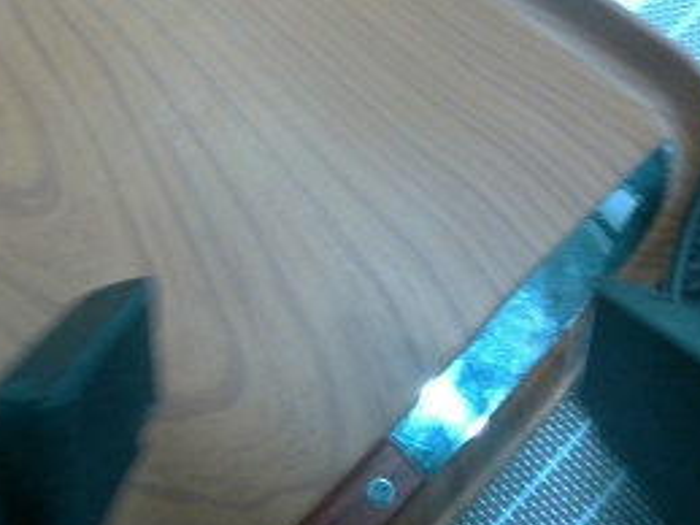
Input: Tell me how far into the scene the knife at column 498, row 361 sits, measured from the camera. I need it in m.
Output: Somewhere near 0.143 m.
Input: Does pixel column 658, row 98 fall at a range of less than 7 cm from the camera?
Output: No.
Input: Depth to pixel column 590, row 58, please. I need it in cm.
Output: Roughly 16.9 cm from the viewpoint.
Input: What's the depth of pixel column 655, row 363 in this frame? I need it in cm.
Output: Pixel column 655, row 363 sits about 7.8 cm away.
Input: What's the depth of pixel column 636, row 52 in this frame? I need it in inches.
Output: 6.5 in or so.
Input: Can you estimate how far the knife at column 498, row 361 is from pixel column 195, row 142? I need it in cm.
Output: roughly 9.8 cm
